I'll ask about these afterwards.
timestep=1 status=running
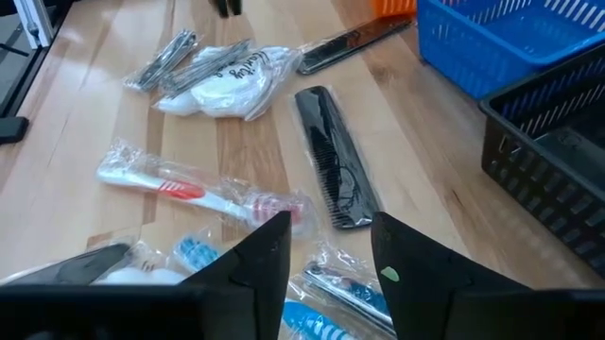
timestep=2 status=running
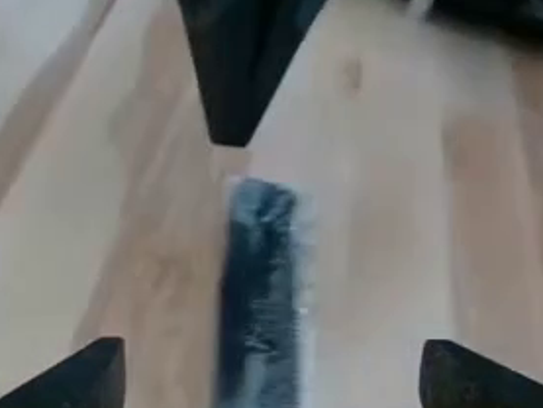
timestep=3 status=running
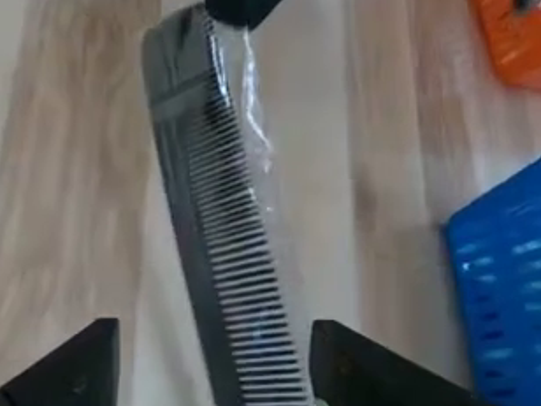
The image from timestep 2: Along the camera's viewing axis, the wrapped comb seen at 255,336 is twenty-two centimetres out.
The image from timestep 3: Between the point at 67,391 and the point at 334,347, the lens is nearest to the point at 67,391.
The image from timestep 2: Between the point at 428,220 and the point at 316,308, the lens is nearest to the point at 316,308.
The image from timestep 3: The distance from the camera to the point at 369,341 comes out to ten centimetres.
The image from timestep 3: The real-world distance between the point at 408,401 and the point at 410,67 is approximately twenty-three centimetres.
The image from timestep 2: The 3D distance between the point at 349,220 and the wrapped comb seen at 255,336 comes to seven centimetres.
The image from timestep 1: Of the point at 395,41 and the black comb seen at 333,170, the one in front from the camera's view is the black comb seen at 333,170.
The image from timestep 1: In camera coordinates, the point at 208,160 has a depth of twenty-two centimetres.
